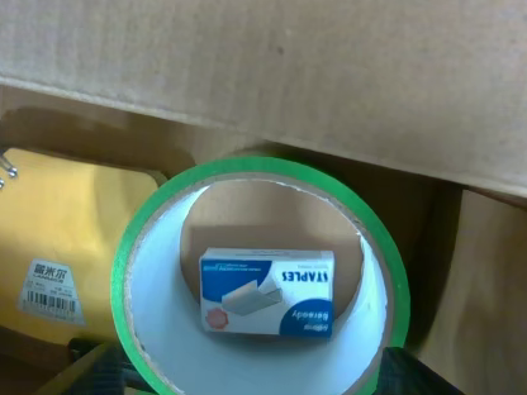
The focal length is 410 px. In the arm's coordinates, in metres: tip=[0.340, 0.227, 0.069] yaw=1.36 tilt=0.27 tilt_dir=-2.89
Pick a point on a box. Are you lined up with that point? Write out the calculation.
Box: pixel (265, 296)
Where the gripper would land: (273, 275)
Offset right in the image ≈ -0.003 m
Offset up in the image ≈ -0.010 m
Image right, in the arm's axes = (cos(yaw), sin(yaw)) = (cos(1.36), sin(1.36)) = (0.209, 0.978)
Image up, in the arm's axes = (-sin(yaw), cos(yaw)) = (-0.978, 0.209)
Move = offset right * image right + offset up * image up = -0.003 * (0.209, 0.978) + (-0.010) * (-0.978, 0.209) = (0.009, -0.005) m
Goal = tip + move = (0.340, 0.227) + (0.009, -0.005) = (0.349, 0.222) m
Length of the move = sqrt(0.009^2 + (-0.005)^2) = 0.010 m
Lined up (within 0.02 m)? 0.010 < 0.02, so yes
